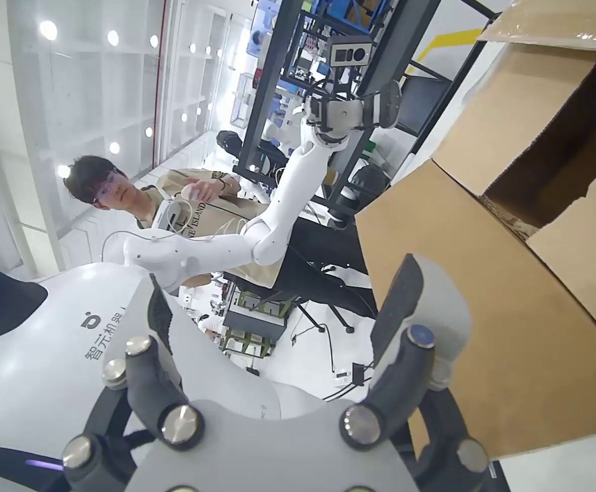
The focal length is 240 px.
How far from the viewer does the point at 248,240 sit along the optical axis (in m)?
0.580

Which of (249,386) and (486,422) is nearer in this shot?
(486,422)

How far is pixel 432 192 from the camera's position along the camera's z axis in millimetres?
270

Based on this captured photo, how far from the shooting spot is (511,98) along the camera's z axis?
0.670 feet

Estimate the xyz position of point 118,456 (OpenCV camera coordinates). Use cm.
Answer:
(-5.0, 5.9, 6.1)

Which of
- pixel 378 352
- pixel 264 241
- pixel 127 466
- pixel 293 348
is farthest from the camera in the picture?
pixel 293 348

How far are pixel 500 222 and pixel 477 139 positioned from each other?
0.293 ft

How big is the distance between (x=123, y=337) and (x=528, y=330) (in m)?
0.217

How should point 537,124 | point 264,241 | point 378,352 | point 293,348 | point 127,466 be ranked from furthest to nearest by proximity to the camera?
1. point 293,348
2. point 264,241
3. point 537,124
4. point 378,352
5. point 127,466

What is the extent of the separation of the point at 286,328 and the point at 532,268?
111.80 inches

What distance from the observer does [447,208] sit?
24.4 cm

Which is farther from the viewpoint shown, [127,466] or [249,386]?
[249,386]

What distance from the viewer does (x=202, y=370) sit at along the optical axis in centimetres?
36.3

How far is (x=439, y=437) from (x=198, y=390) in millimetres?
367

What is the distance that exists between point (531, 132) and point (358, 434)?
23.8 cm

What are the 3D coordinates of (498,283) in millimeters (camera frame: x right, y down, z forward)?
(144, 28, 176)

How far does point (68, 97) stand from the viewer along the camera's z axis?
2907 millimetres

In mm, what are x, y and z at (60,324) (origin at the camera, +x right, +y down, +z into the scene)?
(-273, 91, 254)

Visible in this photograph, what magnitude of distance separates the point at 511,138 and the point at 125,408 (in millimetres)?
292

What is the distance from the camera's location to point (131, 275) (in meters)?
0.363

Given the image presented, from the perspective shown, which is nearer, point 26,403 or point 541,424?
point 541,424

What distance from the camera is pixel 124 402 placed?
0.072 meters

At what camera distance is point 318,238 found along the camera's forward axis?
3.206ft
